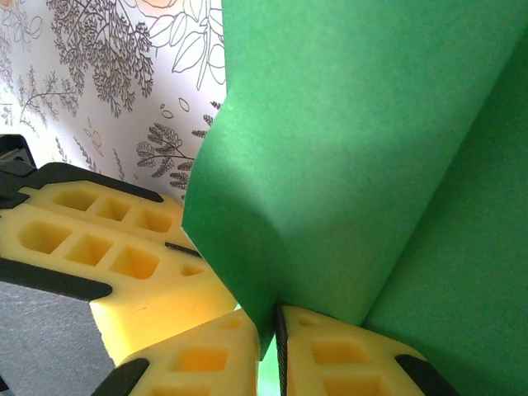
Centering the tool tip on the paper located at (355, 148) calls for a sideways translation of 16 mm to the right.
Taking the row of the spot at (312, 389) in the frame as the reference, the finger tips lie above it.
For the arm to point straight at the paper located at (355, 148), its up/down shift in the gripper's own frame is 54 mm up.
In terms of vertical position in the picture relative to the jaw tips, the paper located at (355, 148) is further up.
